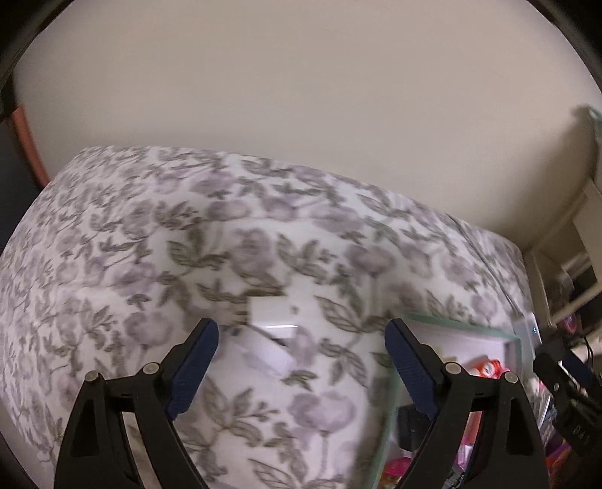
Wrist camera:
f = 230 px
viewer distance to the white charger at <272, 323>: 21 cm
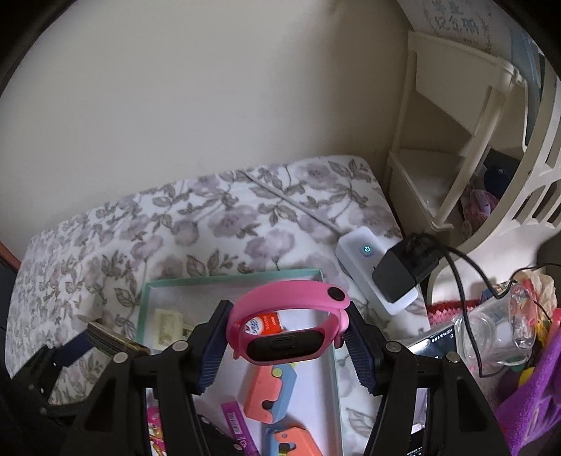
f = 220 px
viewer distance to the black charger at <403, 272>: 16 cm
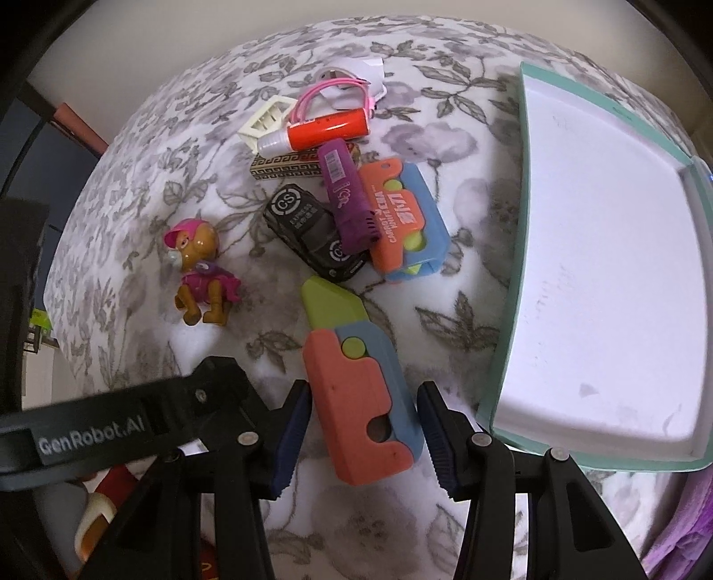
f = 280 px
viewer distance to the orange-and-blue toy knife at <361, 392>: 11 cm
